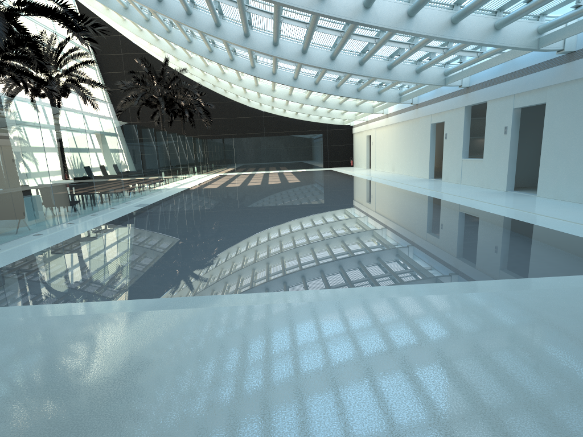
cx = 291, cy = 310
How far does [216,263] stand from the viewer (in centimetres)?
689

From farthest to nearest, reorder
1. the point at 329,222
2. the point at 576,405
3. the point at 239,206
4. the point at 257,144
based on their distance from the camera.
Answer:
the point at 257,144, the point at 239,206, the point at 329,222, the point at 576,405

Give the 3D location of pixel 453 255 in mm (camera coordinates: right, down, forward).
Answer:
(2181, -749, 6683)

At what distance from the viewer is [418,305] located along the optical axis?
4485 mm

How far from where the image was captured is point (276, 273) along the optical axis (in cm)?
611

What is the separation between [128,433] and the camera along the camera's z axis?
261 cm

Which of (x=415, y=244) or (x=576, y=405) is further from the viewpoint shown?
(x=415, y=244)

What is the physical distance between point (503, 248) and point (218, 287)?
4.04 metres

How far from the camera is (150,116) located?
39553 mm

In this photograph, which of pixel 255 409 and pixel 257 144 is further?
pixel 257 144

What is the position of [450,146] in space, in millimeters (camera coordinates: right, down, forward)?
(6017, -6238, 18836)

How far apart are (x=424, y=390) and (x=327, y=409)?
0.61 metres

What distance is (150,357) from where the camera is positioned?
11.8 feet

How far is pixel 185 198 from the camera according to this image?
59.3 ft

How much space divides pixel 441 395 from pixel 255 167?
128ft

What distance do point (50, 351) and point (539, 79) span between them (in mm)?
13211

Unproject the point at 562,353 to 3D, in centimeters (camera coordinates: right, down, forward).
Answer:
(182, 29, 334)

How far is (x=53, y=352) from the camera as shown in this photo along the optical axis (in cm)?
379

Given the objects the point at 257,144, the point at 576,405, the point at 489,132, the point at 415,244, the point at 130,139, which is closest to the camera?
the point at 576,405

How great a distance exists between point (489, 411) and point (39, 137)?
11402mm

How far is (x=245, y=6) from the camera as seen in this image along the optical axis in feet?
43.1

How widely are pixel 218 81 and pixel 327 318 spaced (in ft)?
107

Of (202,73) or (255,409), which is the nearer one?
(255,409)
